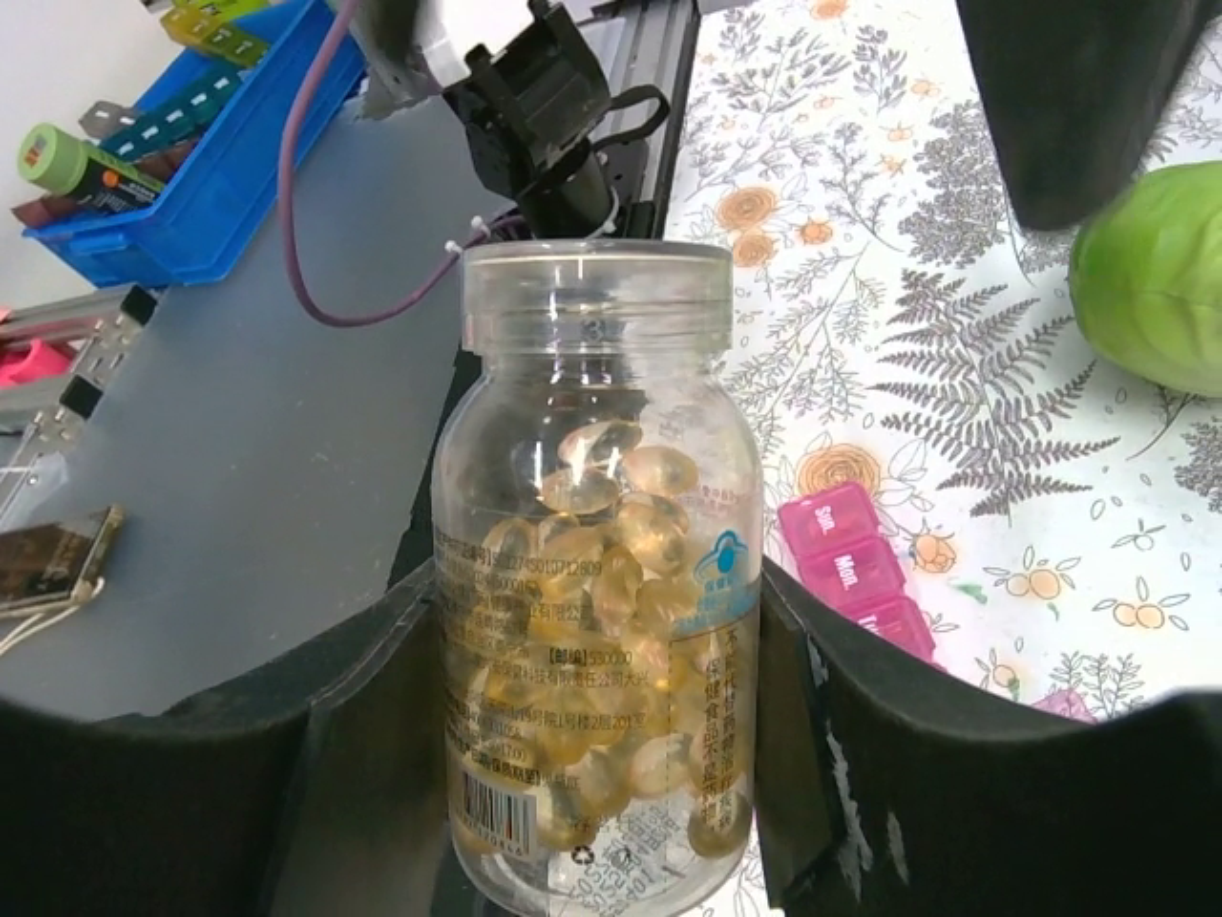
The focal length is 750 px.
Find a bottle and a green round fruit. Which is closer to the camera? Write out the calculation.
Bottle: pixel (600, 482), depth: about 9.7 cm
Green round fruit: pixel (1148, 256), depth: about 27.3 cm
Depths: 9.7 < 27.3
Closer: bottle
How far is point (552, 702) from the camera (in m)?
0.099
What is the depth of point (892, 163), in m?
0.461
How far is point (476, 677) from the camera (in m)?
0.103
